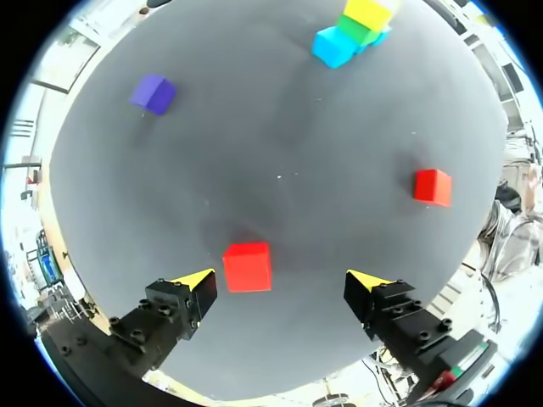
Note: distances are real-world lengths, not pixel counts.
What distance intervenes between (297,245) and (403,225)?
0.356 ft

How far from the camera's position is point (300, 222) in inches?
5.66

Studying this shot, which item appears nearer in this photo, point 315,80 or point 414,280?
point 315,80

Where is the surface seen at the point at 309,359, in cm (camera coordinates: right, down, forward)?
(3.8, 19.5, 16.5)

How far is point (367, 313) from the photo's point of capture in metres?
0.07

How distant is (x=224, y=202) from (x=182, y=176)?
1.79 inches

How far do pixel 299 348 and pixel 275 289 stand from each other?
0.10 meters

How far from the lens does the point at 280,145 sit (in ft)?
0.45

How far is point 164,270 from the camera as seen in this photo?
14.8cm

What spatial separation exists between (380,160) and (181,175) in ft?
0.58

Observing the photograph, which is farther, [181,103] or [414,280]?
[414,280]

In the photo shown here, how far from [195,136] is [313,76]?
0.12 metres

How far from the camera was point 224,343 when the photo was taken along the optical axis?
16.1 cm

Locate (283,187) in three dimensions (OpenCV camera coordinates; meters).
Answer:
(0.003, -0.015, 0.140)

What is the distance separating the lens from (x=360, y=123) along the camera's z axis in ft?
0.44

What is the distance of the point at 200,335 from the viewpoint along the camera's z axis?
0.16 meters

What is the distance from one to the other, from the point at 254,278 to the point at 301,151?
102 mm

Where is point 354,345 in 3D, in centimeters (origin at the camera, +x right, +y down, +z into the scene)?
(9.6, 17.7, 16.3)

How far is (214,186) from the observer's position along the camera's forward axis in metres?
0.14

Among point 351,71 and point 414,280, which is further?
point 414,280

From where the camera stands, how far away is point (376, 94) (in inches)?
5.18
